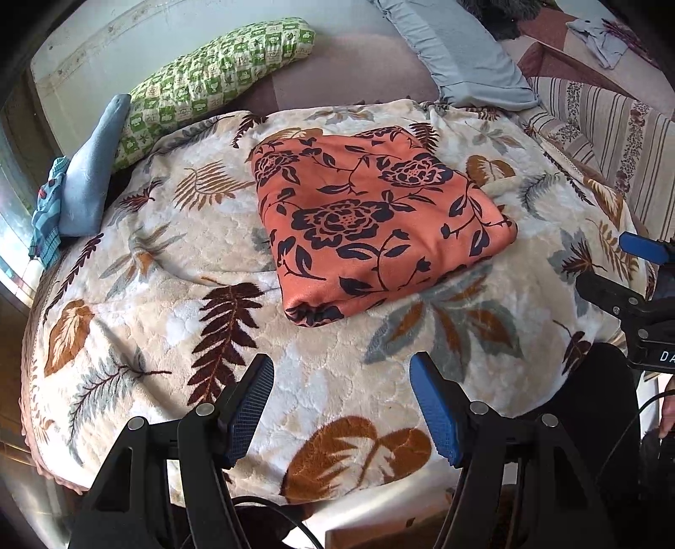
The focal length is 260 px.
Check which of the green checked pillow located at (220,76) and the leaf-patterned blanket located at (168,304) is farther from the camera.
The green checked pillow.

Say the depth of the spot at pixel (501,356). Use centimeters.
21.5 cm.

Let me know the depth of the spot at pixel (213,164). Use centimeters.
39.3 cm.

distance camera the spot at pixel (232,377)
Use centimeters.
21.9 cm.

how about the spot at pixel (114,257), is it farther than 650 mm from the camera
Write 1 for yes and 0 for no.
0

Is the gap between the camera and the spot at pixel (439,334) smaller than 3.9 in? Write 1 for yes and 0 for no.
0

